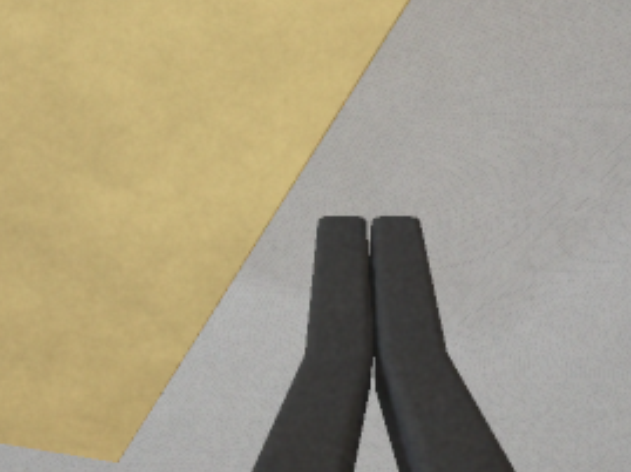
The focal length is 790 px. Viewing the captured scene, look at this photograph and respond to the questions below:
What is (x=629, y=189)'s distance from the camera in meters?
1.413

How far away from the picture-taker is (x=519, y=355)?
185.3 cm

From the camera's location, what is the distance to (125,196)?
0.405 m

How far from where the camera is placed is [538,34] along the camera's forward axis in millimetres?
1143

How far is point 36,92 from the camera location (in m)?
0.351

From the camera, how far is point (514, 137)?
4.296 feet

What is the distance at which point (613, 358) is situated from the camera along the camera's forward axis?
1.866 m

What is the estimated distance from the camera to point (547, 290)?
1653mm
